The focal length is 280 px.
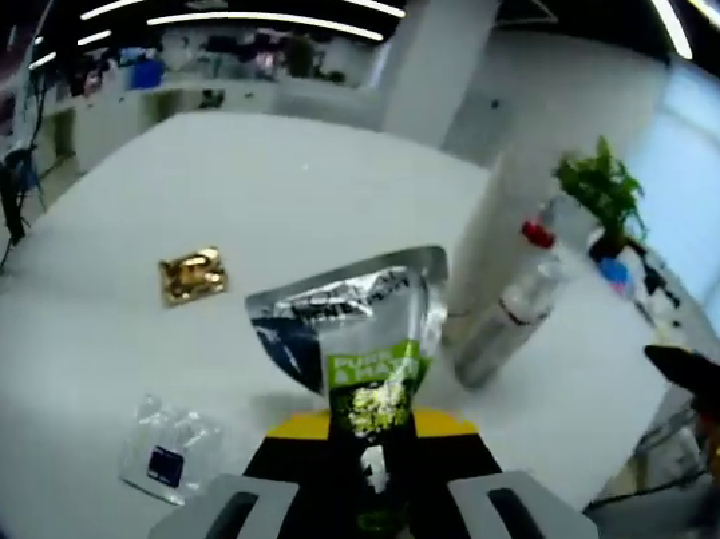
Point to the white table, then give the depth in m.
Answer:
[308, 187], 0.436 m

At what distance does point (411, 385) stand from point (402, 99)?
280.2 cm

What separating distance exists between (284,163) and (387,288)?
0.463 metres

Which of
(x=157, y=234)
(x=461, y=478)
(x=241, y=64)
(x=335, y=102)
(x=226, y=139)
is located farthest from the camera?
(x=241, y=64)

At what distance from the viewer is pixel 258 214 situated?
1.103 feet

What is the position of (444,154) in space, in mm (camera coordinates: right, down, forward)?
(362, -499, 1115)

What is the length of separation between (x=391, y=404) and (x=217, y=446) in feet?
0.384

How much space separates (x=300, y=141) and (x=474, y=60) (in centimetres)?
261.6

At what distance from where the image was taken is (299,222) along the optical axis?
1.134 ft

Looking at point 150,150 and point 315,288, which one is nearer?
point 315,288

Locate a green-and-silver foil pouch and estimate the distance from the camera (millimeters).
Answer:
[355, 328], 111 millimeters

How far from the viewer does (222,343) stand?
0.620ft

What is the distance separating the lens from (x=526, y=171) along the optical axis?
155mm

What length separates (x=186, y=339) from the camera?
0.592 feet

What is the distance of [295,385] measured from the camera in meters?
0.180

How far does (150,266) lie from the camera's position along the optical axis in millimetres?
220

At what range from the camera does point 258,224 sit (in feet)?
1.055

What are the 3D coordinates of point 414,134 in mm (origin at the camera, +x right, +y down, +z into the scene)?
(542, -1374, 2612)

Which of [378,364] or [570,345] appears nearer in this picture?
[378,364]
